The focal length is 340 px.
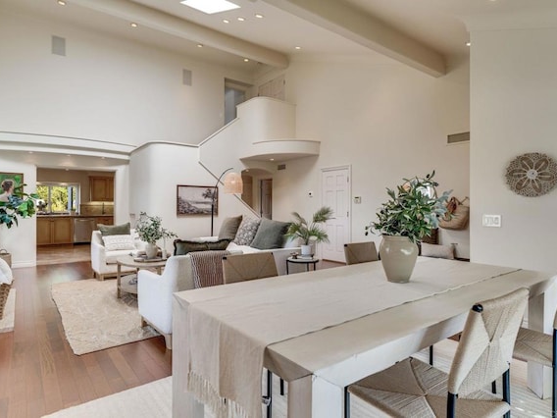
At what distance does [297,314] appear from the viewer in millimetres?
1391

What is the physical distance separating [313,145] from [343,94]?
130 centimetres

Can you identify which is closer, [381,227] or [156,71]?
[381,227]

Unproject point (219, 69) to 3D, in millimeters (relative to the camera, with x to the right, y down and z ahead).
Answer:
(-1764, -4140, 9868)

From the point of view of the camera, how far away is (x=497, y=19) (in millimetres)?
3481

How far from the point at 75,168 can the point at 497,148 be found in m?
8.56

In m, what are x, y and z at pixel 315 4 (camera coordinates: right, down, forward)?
(0.38, -2.11, 3.48)

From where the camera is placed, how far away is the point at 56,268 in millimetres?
6619

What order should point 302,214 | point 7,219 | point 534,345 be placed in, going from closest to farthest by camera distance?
point 534,345, point 7,219, point 302,214

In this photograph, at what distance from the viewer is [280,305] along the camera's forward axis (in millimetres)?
1506

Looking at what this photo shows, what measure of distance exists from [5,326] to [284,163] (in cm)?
686

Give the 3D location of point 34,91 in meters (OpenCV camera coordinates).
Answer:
(-5.21, -2.51, 6.97)

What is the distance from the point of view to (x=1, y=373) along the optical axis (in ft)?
8.08

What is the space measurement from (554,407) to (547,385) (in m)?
0.39

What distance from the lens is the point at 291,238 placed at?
4.96 m

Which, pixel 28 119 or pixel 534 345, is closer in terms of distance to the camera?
pixel 534 345

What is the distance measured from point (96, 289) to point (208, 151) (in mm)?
4107

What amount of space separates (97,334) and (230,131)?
612 cm

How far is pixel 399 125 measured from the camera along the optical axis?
21.4 feet

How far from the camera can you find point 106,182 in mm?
11172

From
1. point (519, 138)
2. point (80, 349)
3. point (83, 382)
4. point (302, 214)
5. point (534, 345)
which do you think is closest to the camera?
point (534, 345)

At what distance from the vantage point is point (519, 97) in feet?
11.2

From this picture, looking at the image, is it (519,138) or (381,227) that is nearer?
(381,227)
